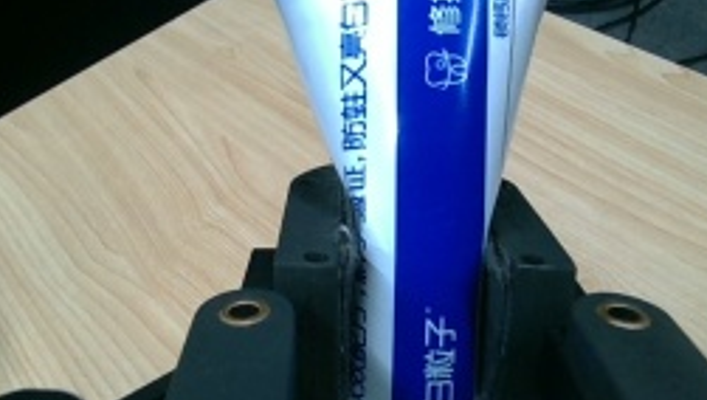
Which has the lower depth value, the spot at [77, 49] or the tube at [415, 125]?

the tube at [415, 125]

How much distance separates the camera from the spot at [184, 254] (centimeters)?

about 33.5 cm

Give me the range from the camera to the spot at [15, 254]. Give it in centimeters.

about 35.2 cm

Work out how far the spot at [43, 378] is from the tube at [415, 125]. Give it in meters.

about 0.286 m

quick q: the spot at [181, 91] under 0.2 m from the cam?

no

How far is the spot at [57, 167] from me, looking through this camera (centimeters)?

about 39.5 cm

